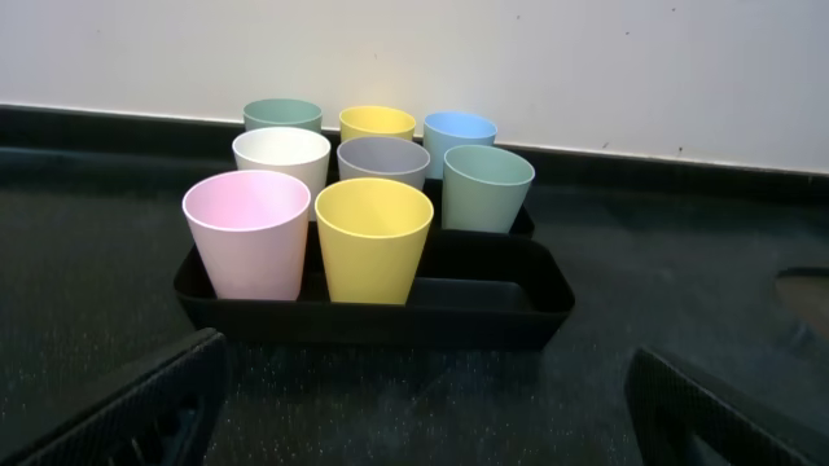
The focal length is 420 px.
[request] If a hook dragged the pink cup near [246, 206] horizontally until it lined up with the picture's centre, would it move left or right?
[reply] right
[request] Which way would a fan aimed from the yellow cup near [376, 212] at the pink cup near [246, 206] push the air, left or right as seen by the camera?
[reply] left
